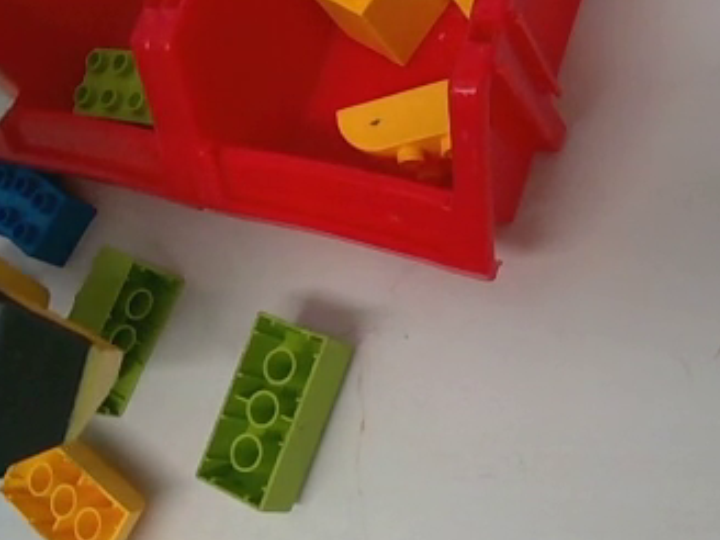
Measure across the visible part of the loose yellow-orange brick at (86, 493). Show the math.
Real size ≈ 3.7 cm
Opposite edges: (43, 536), (115, 465)
Apparent size = sqrt((115 - 43)^2 + (536 - 465)^2) = 101 px
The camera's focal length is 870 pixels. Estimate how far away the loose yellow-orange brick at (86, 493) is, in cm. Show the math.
Distance = focal length * real size / apparent size = 870 * 3.7 / 101 = 31.9 cm
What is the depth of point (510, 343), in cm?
29.1
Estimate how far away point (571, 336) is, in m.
0.282
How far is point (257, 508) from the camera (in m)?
0.292
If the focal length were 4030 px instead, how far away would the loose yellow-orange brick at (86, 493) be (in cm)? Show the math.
Distance = focal length * real size / apparent size = 4030 * 3.7 / 101 = 147.6 cm
